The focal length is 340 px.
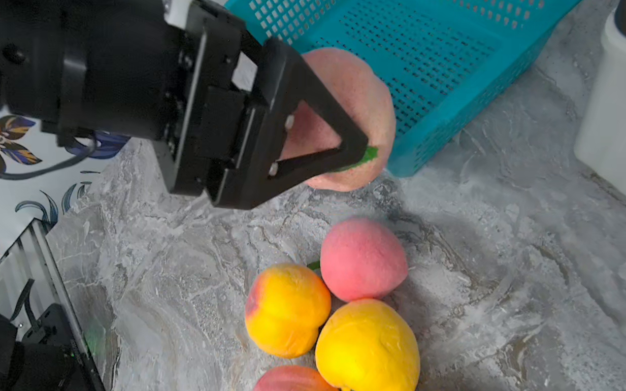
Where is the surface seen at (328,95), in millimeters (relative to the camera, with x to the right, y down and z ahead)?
(7, -41, 156)

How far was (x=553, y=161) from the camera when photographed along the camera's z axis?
32.7 cm

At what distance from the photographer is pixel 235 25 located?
13.6 cm

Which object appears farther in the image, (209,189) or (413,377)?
(413,377)

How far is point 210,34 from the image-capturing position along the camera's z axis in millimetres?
126

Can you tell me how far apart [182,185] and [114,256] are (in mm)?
437

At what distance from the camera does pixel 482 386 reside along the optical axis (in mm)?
267

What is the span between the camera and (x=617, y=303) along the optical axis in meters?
0.26

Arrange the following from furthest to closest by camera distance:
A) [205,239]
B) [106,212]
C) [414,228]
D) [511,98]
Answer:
1. [106,212]
2. [205,239]
3. [511,98]
4. [414,228]

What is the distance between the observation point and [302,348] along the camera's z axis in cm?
28.9

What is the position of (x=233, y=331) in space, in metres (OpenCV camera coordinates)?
(-0.089, 0.142, 0.369)

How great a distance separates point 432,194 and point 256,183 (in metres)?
0.25

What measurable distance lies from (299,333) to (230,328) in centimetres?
12.3

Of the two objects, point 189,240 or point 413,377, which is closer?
point 413,377

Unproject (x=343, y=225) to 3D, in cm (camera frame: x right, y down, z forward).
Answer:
(2.6, 2.5, 30.3)

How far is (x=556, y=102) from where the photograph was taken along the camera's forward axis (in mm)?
352

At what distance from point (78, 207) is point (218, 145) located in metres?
0.58

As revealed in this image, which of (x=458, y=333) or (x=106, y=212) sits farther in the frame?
(x=106, y=212)

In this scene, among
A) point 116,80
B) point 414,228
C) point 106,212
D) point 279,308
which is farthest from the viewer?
point 106,212

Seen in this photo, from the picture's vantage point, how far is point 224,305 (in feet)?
1.28

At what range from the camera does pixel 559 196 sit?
1.019 ft

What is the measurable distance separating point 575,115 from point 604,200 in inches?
3.45

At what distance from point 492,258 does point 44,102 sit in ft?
1.07
